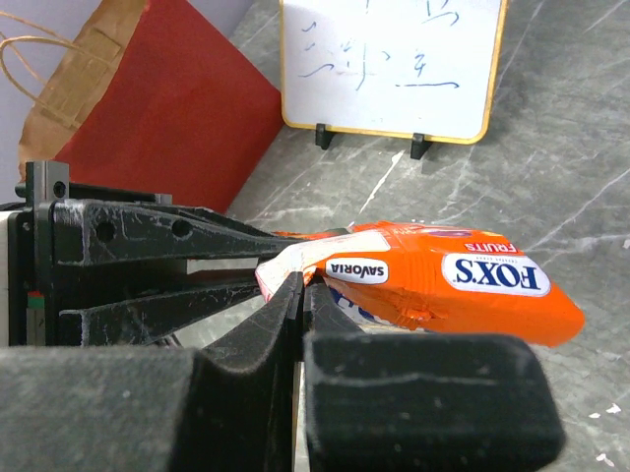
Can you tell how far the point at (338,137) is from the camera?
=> 56.6 cm
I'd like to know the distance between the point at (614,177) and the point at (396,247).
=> 34.8 cm
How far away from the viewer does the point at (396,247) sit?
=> 14.8 cm
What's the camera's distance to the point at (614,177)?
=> 37.4 cm
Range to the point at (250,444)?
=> 4.2 cm
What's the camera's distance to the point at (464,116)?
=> 43.0 cm
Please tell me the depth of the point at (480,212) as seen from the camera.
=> 43.1 cm
